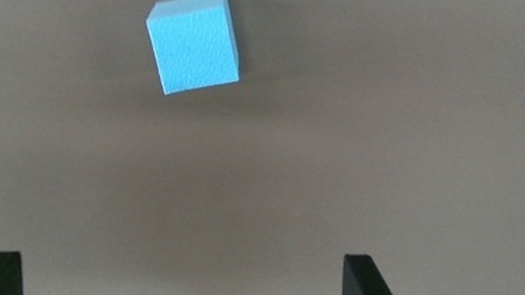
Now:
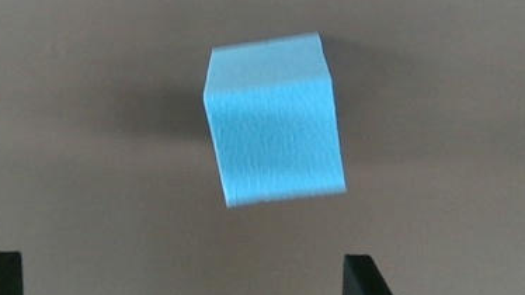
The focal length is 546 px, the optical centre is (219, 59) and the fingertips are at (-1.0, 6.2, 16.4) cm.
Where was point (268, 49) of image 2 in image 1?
out of view
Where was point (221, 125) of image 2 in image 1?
[158, 39]
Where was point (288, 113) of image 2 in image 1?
[199, 27]
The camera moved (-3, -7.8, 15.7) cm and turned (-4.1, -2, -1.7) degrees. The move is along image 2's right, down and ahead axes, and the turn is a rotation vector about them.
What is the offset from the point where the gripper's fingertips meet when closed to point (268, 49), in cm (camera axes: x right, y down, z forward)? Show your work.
Match in image 1: out of view, so can't triangulate
Estimated depth ≈ 28.8 cm
Right of the camera = (x - centre x) × depth / focal length = (268 - 219) × 28.8 / 546 = 2.6 cm
Down from the camera = (y - centre y) × depth / focal length = (49 - 59) × 28.8 / 546 = -0.5 cm
From the fingertips = (right, down, depth) - fingertips = (2.6, -0.5, 28.8) - (-1.0, 6.2, 16.4) = (3.6, -6.7, 12.4) cm
Between the fingers? no
